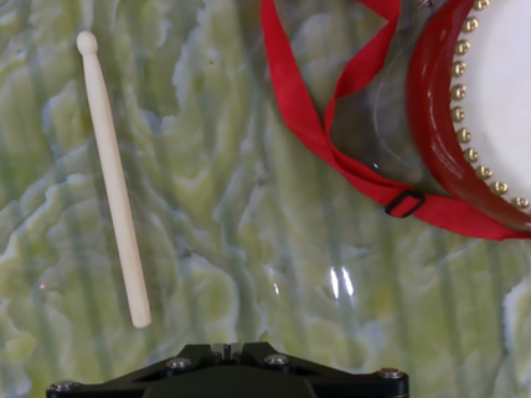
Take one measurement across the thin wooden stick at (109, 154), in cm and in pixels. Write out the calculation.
Real size ≈ 22.7 cm
Endpoints: (85, 33), (143, 326)
Apparent size = √((143 - 85)² + (326 - 33)²) = 299 px
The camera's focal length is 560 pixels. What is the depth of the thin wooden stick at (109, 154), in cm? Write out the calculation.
Depth = focal length · real size / apparent size = 560 · 22.7 / 299 = 42.5 cm
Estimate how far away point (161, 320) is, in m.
0.45
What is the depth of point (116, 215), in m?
0.43
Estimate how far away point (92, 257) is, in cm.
44.6
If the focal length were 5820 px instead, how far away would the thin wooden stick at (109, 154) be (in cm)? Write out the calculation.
Depth = focal length · real size / apparent size = 5820 · 22.7 / 299 = 441.9 cm
